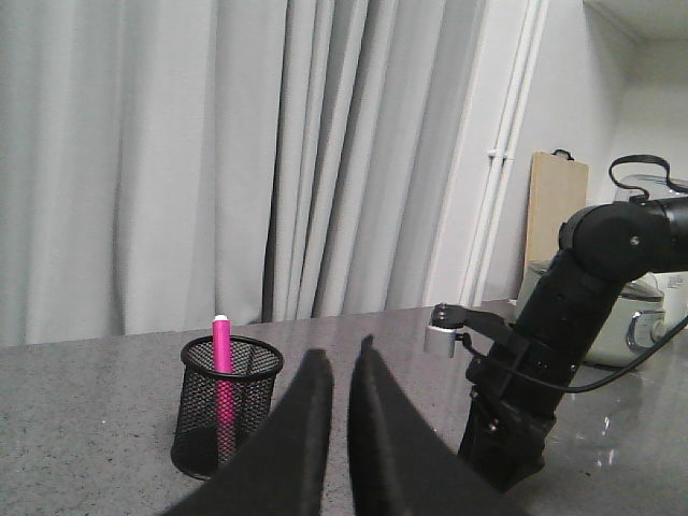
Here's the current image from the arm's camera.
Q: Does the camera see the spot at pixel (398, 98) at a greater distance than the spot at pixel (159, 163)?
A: yep
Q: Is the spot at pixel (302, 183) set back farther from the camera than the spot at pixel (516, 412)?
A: yep
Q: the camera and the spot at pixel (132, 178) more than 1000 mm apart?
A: nope
